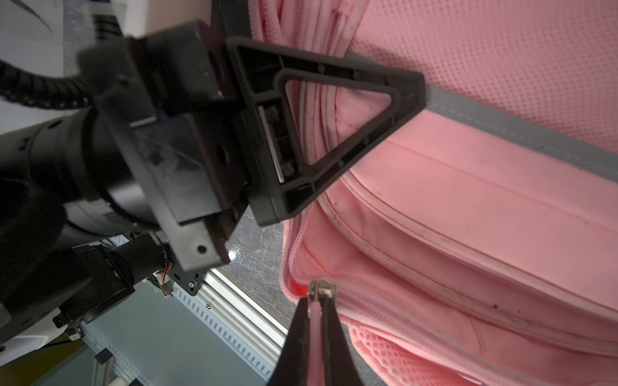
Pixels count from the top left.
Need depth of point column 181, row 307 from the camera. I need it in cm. Looks like 42.0 centimeters.
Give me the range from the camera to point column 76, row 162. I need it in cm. About 7.8 centimeters.
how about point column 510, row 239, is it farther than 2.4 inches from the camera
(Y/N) Y
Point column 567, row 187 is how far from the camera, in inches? It's 3.9 inches away.
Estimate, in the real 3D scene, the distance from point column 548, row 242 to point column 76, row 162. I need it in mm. ~208 millimeters
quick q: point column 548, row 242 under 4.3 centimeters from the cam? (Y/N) N
